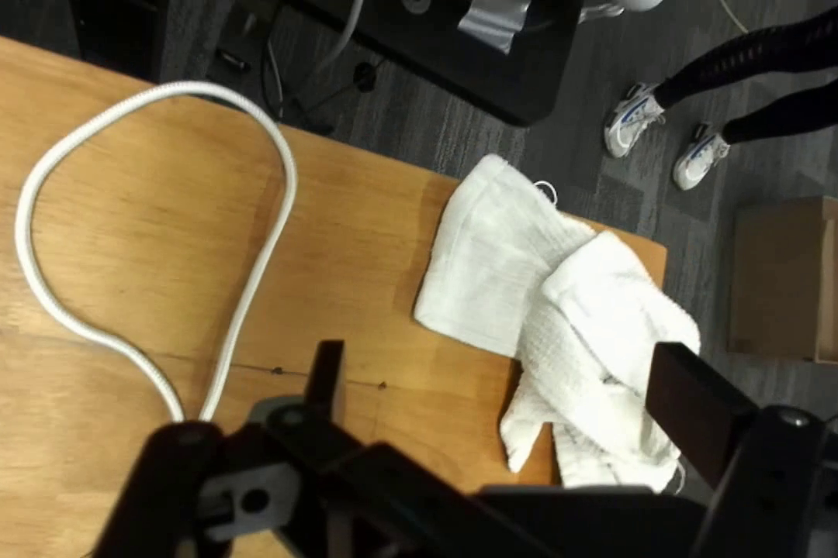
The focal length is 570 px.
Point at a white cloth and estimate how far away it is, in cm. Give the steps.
Position in the image: (540, 291)
Edge pixels: (500, 427), (624, 244)
Span in the image = sqrt((624 - 500)**2 + (427 - 244)**2) = 221 px
Physical span ~ 15.9 cm
Distance = focal length * physical span / span in the image = 570 * 15.9 / 221 = 41.0 cm
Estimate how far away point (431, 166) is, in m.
1.434
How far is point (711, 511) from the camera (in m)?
0.080
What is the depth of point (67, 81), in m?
0.293
